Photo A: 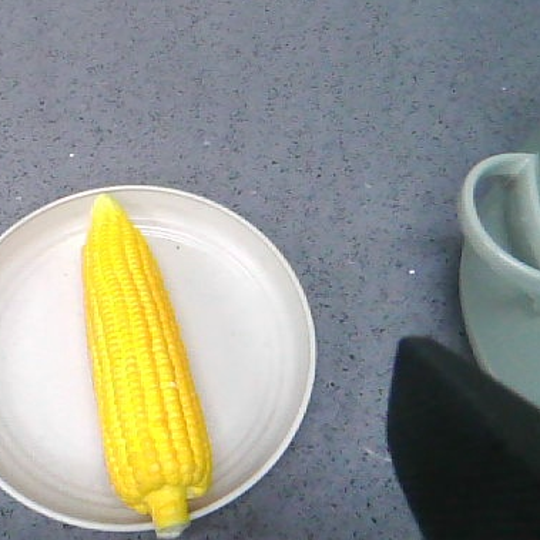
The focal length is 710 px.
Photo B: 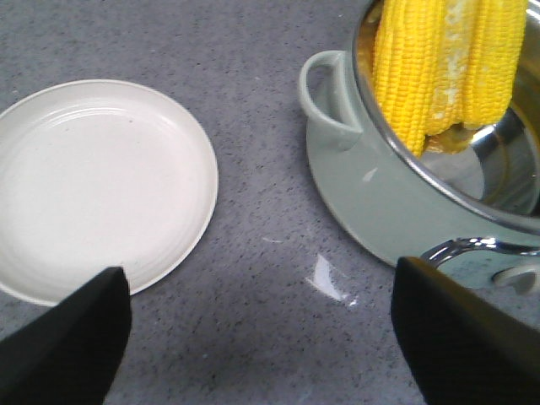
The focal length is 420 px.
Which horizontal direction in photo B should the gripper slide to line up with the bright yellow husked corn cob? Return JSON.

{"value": "right"}

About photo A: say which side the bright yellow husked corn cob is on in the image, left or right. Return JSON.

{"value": "left"}

